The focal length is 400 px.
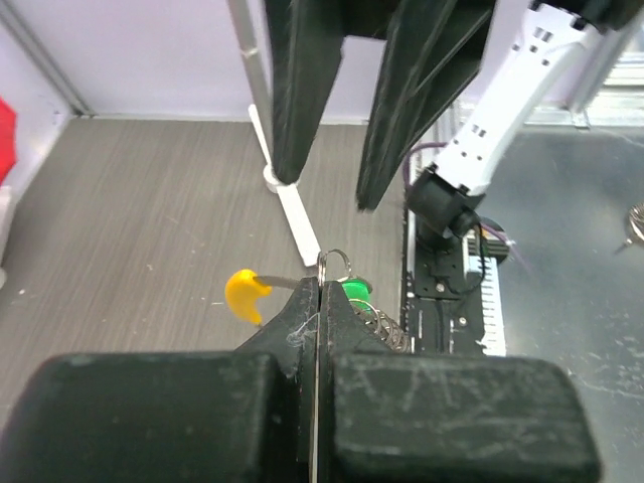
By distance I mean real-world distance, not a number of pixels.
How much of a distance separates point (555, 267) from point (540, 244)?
40 mm

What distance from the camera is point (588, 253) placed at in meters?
0.567

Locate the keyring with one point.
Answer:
(387, 326)

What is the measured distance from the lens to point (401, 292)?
566mm

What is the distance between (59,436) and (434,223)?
488mm

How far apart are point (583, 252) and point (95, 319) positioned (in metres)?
0.728

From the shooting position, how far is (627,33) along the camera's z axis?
0.580 meters

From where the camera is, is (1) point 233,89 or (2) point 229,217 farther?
(1) point 233,89

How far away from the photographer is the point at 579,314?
52.3 cm

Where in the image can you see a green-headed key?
[354, 292]

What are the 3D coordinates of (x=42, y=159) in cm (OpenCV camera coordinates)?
(-55.1, -16.6, 76.8)

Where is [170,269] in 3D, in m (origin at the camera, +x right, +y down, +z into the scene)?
(-0.238, 0.040, 0.617)

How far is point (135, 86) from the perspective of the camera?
0.796 metres

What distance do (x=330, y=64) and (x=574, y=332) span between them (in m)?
0.522

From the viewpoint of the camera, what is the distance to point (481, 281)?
555mm

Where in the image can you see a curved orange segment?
(244, 292)

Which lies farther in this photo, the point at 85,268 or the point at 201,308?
the point at 85,268

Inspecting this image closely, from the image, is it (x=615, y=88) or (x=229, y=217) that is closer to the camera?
(x=229, y=217)

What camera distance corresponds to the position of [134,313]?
585 mm

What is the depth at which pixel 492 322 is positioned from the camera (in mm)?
528
